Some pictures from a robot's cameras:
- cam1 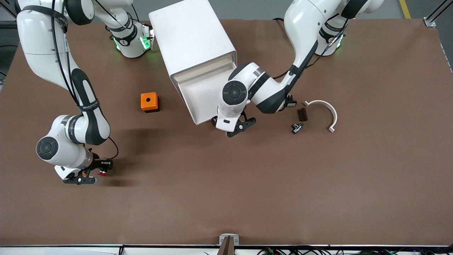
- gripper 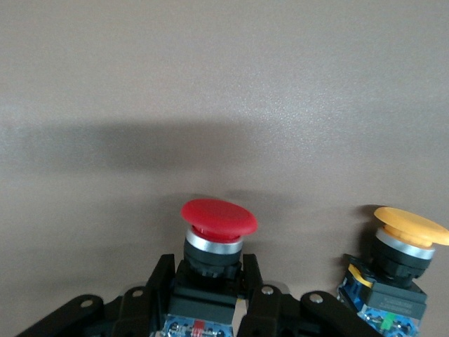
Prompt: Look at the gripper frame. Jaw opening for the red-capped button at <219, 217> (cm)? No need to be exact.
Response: Approximately 4 centimeters.

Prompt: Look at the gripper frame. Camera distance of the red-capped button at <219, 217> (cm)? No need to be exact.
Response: The camera is 13 centimeters from the red-capped button at <219, 217>.

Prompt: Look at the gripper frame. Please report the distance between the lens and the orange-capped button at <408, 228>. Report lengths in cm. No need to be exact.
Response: Looks like 14 centimeters.

